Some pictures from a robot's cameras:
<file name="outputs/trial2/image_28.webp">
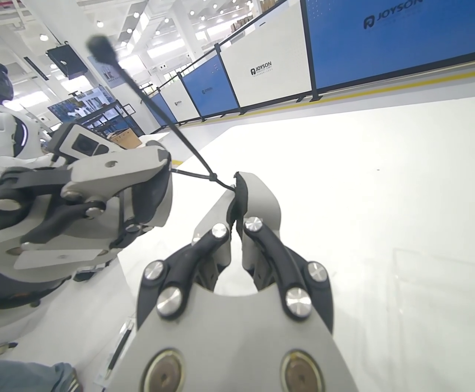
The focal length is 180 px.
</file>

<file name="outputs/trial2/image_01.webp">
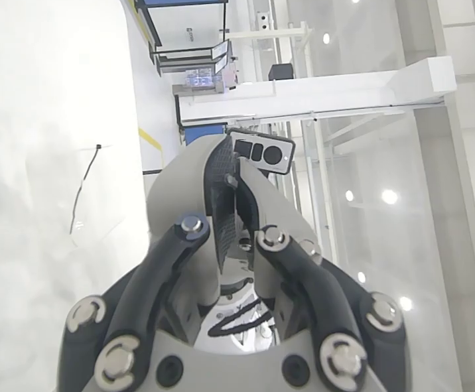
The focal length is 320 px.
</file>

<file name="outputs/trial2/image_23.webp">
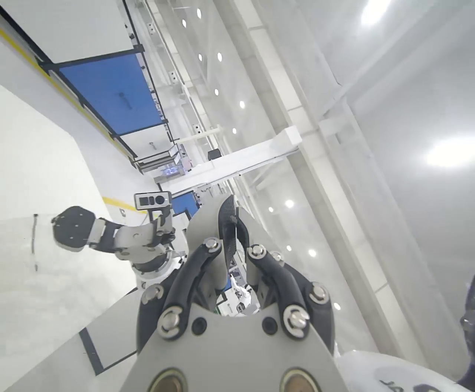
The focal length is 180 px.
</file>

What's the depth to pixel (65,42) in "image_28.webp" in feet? 9.5 feet
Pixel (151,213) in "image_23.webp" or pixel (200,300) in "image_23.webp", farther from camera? pixel (151,213) in "image_23.webp"
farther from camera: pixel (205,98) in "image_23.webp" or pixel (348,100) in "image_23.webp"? pixel (205,98) in "image_23.webp"
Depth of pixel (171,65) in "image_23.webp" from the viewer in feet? 14.0 feet
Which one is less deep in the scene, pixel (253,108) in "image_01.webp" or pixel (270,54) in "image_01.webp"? pixel (253,108) in "image_01.webp"
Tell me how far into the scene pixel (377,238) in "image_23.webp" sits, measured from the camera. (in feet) 8.4 feet
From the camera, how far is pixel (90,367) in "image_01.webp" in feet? 0.2 feet
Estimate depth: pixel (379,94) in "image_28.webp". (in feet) 5.0 feet
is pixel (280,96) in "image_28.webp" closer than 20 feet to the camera yes
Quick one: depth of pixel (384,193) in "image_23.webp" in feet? 7.3 feet
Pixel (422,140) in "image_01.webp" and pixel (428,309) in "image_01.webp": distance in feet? 5.8 feet
